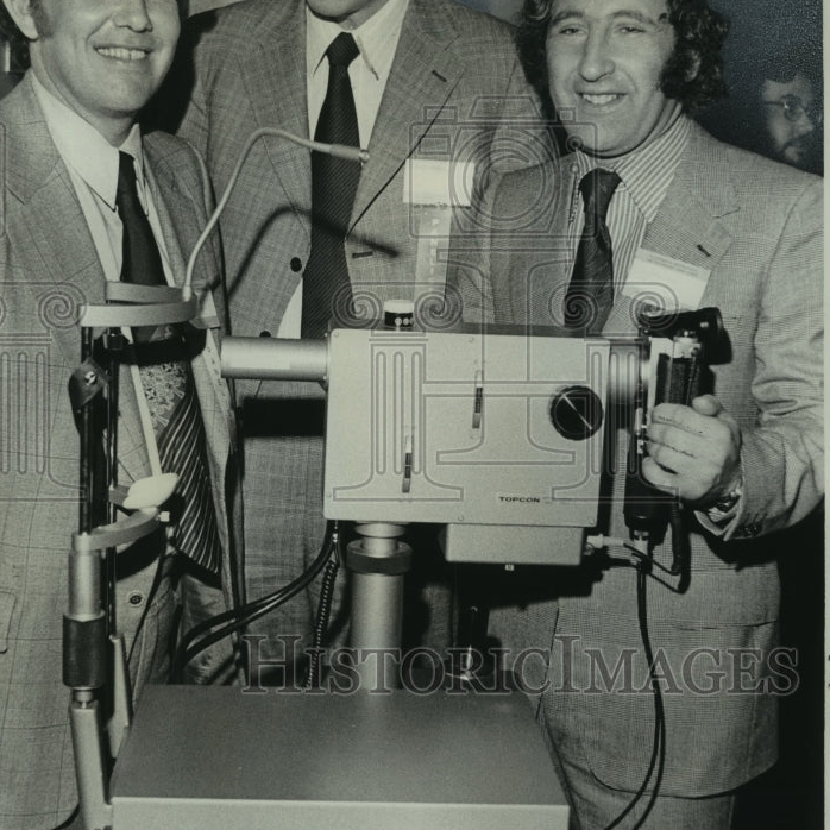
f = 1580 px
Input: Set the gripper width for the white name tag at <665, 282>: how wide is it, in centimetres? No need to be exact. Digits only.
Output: 9
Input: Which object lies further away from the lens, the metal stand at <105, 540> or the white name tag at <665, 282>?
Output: white name tag
